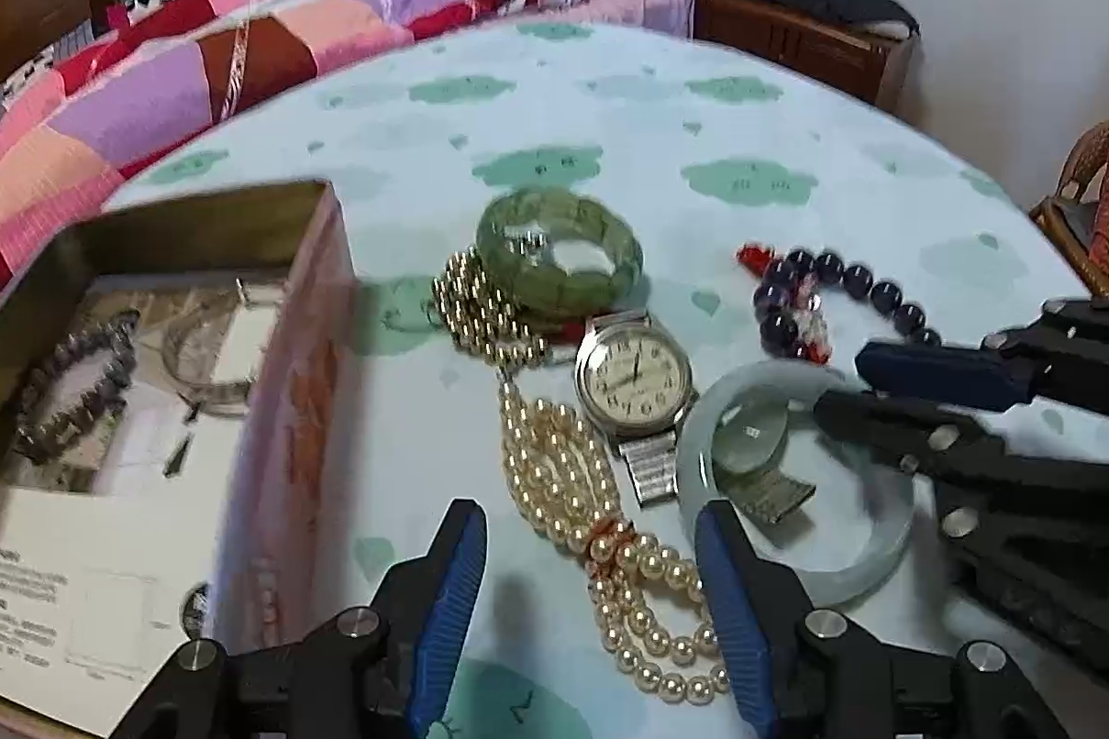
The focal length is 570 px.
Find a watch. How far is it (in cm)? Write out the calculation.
Position in the image: (635, 376)
Endpoints: (599, 427), (691, 373)
Size in pixels = sqrt((691 - 599)^2 + (427 - 373)^2) = 107 px
Physical size: about 3.1 cm
Depth = focal length * physical size / size in pixels = 570 * 3.1 / 107 = 16.5 cm
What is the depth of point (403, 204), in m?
0.248
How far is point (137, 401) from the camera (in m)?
0.159
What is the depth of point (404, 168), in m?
0.268
